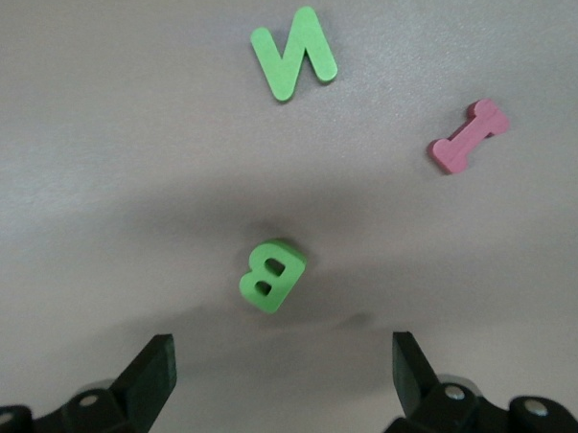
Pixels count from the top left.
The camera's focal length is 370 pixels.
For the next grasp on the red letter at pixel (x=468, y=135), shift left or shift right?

Right.

